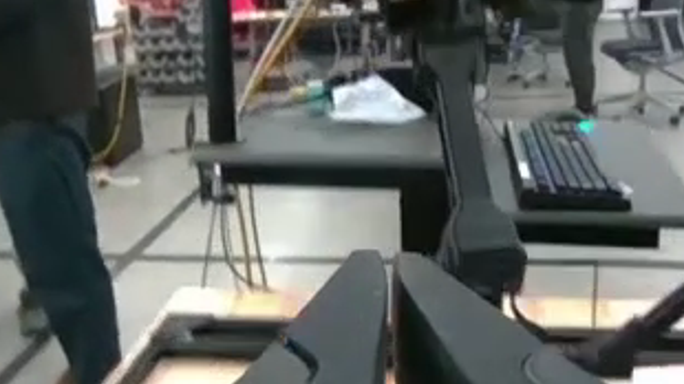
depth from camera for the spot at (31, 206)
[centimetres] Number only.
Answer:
162.8
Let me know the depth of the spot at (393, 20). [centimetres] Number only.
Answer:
50.6
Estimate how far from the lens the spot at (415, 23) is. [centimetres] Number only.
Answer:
49.9
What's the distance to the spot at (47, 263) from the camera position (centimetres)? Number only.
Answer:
169.2
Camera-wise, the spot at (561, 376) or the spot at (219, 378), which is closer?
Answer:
spot at (561, 376)
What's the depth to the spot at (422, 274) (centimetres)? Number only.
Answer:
9.5
